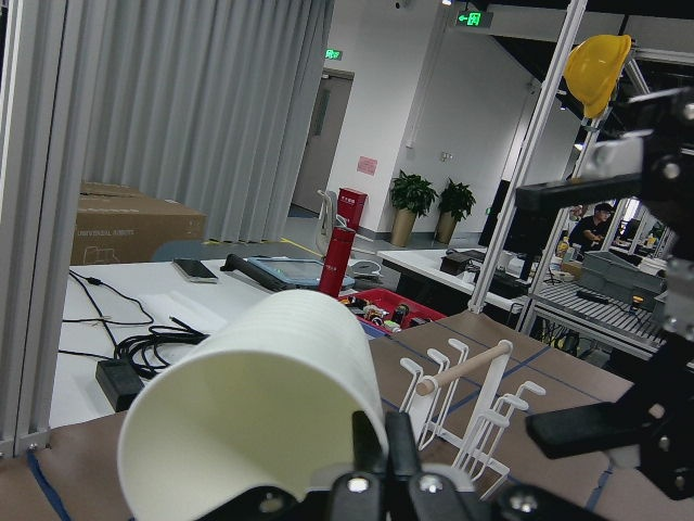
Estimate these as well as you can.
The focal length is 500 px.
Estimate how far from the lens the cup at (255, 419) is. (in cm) I'd estimate 20.3 cm.
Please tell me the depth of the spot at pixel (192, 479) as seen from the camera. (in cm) Roughly 16.5 cm from the viewpoint.
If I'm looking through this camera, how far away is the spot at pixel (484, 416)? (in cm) 50.8 cm from the camera.
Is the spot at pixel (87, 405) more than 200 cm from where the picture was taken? no
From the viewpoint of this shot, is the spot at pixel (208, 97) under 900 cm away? yes
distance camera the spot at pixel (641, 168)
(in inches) 7.0 in.
